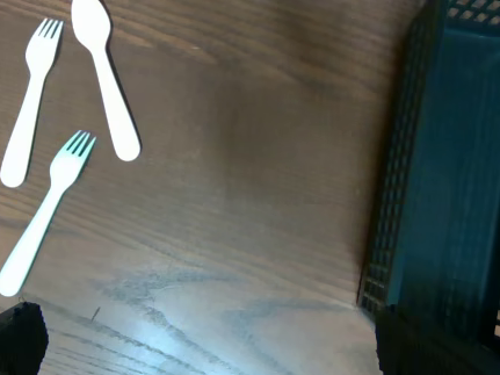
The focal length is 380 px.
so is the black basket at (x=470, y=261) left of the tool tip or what No.
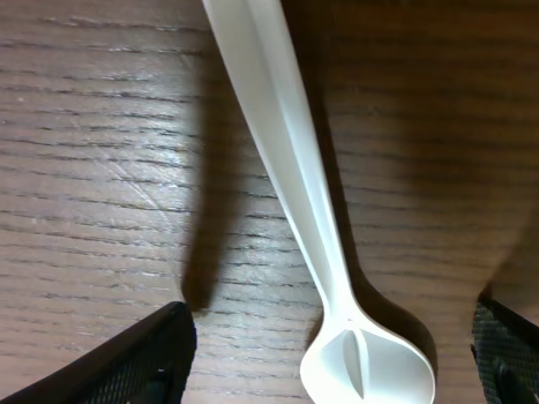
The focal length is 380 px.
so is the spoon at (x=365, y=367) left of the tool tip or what No.
